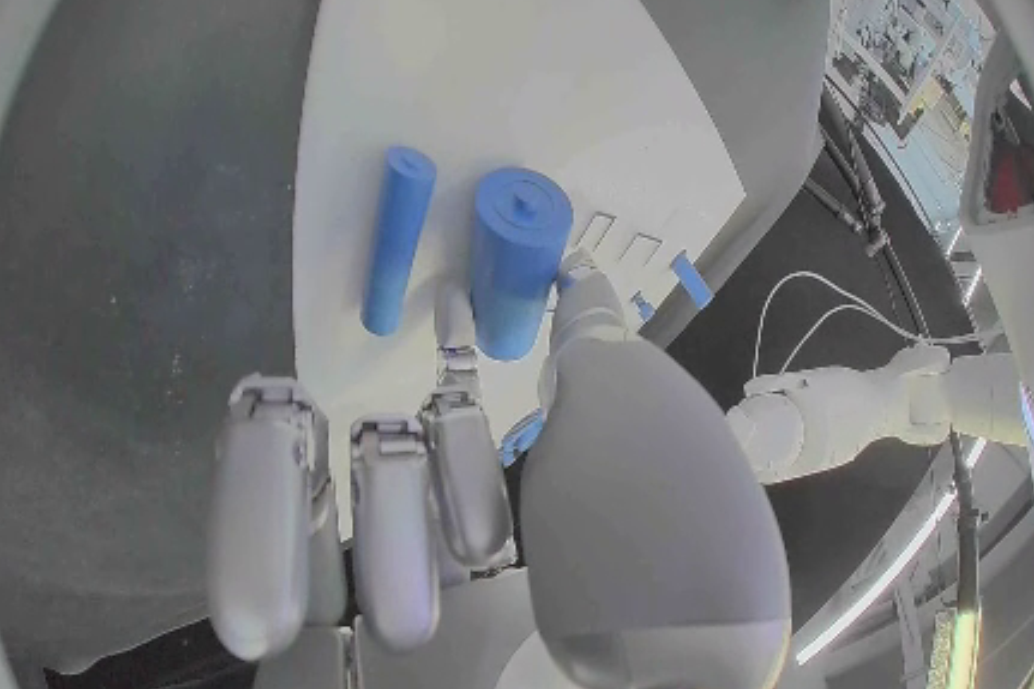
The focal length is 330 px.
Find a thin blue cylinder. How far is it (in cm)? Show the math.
Position in the image: (397, 241)
Edges: (380, 335), (414, 149)
Span in pixels = √((414 − 380)² + (335 − 149)²) = 189 px
Actual span ≈ 5.0 cm
Distance from the camera = focal length × actual span / span in pixels = 330 × 5.0 / 189 = 8.7 cm
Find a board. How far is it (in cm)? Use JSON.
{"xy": [512, 25], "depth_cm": 6.9}
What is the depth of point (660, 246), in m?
0.235
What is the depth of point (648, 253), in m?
0.230
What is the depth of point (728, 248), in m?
0.431
